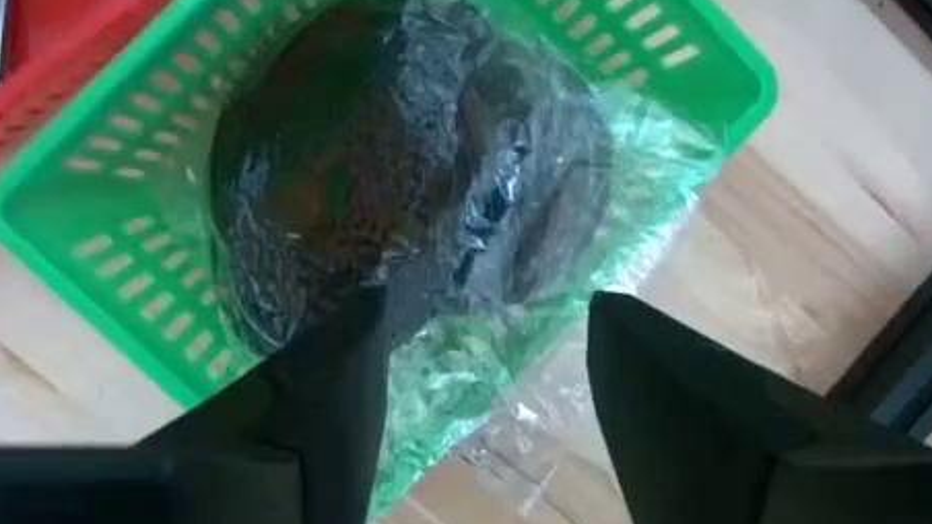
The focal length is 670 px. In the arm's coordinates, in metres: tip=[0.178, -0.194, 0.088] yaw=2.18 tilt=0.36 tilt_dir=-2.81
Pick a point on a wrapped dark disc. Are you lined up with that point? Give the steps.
Wrapped dark disc: pixel (386, 161)
Spot straight below the gripper: (455, 278)
Gap right in the image ~ -0.015 m
Gap up in the image ~ 0.025 m
Image right, in the arm's axes = (cos(yaw), sin(yaw)) = (cos(2.18), sin(2.18)) = (-0.572, 0.820)
Image up, in the arm's axes = (-sin(yaw), cos(yaw)) = (-0.820, -0.572)
Move = gap right * image right + gap up * image up = -0.015 * (-0.572, 0.820) + 0.025 * (-0.820, -0.572) = (-0.012, -0.027) m
New position = tip + move = (0.178, -0.194) + (-0.012, -0.027) = (0.166, -0.221) m
Length of the move = sqrt((-0.012)**2 + (-0.027)**2) = 0.030 m
Lined up (within 0.02 m)? 0.030 >= 0.02, so no
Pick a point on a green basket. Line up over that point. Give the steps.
Green basket: pixel (673, 29)
Spot straight below the gripper: (455, 278)
Gap right in the image ~ 0.057 m
Gap up in the image ~ 0.059 m
Image right, in the arm's axes = (cos(yaw), sin(yaw)) = (cos(2.18), sin(2.18)) = (-0.572, 0.820)
Image up, in the arm's axes = (-sin(yaw), cos(yaw)) = (-0.820, -0.572)
Move = gap right * image right + gap up * image up = 0.057 * (-0.572, 0.820) + 0.059 * (-0.820, -0.572) = (-0.081, 0.013) m
New position = tip + move = (0.178, -0.194) + (-0.081, 0.013) = (0.097, -0.181) m
Length of the move = sqrt((-0.081)**2 + 0.013**2) = 0.082 m
Lined up already (within 0.02 m)? 0.082 >= 0.02, so no
